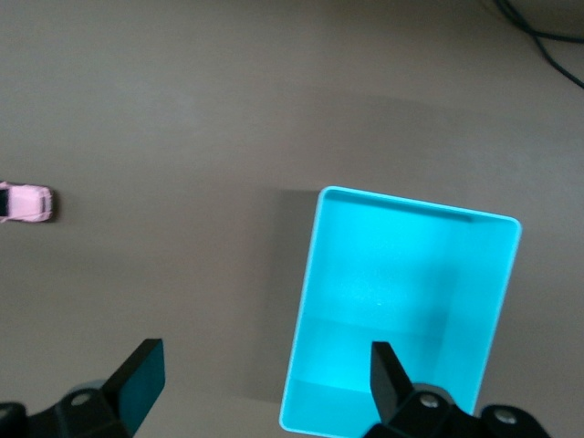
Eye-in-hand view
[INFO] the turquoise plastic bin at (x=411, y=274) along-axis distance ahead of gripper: 352 mm
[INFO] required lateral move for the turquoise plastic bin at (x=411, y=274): Right
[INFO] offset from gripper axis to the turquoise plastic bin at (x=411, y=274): Right: 187 mm; down: 61 mm
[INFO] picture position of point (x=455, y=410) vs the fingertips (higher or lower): Lower
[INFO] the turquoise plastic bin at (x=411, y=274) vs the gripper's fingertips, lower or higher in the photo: Higher
